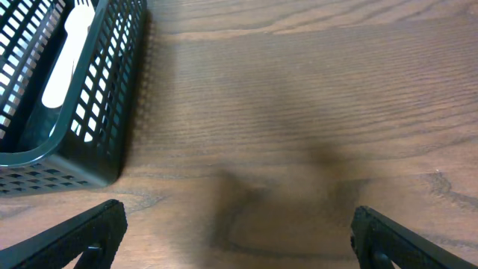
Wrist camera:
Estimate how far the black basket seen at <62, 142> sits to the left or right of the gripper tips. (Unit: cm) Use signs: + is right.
-10.0

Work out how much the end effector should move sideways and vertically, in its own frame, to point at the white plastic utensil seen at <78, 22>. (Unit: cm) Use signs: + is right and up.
-20.2, 7.3

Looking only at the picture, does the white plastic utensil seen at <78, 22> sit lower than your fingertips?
no

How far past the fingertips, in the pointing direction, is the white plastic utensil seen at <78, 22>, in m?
0.262

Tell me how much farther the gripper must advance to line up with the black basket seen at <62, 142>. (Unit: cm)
5.0

